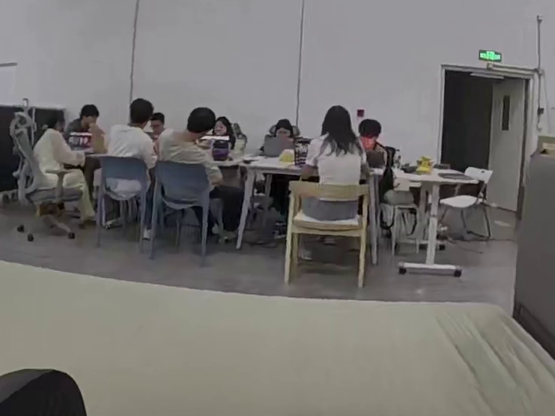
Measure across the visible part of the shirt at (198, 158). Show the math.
Real size ≈ 51.8 cm
Edge pixels: (159, 139), (220, 170)
Size in pixels = √((220 − 159)² + (170 − 139)²) = 68 px
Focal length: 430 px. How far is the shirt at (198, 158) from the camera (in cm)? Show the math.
Distance from the camera = focal length × real size / size in pixels = 430 × 51.8 / 68 = 327.6 cm
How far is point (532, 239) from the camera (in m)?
1.182
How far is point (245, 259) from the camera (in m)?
3.407
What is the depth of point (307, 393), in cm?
82.3
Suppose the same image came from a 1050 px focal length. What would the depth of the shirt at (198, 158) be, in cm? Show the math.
Distance from the camera = focal length × real size / size in pixels = 1050 × 51.8 / 68 = 799.9 cm
